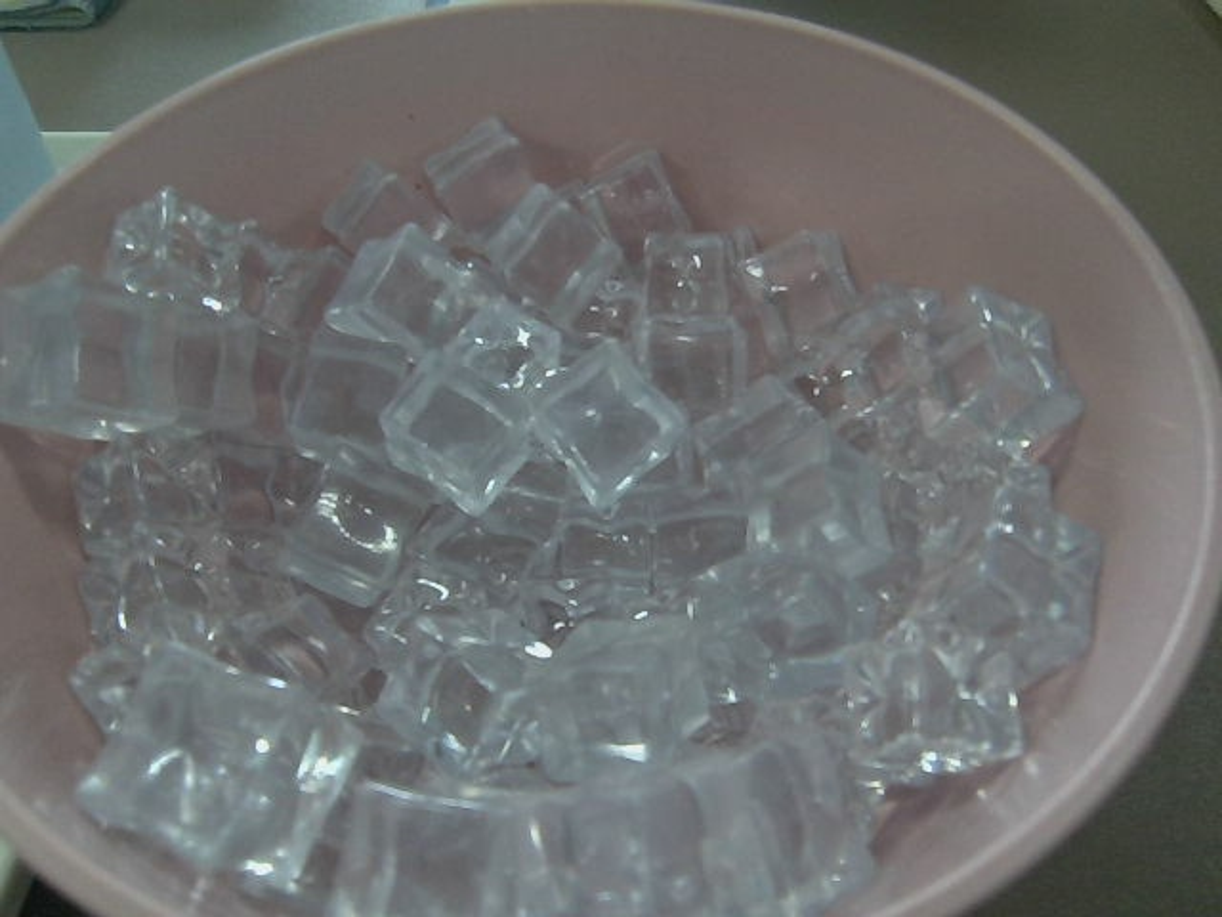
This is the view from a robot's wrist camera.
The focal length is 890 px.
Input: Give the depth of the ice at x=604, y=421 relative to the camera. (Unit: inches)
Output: 7.4 inches
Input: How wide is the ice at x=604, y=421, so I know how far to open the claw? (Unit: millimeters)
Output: 24 millimeters
